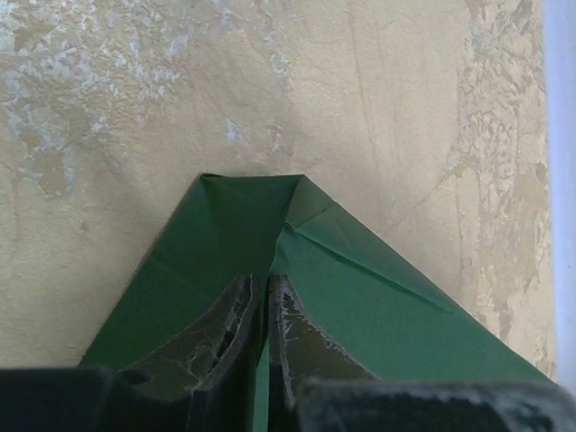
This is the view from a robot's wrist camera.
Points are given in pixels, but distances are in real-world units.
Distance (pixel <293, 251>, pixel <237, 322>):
107 mm
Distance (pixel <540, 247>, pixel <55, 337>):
383 mm
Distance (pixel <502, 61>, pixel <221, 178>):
218 mm
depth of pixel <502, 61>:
312 mm
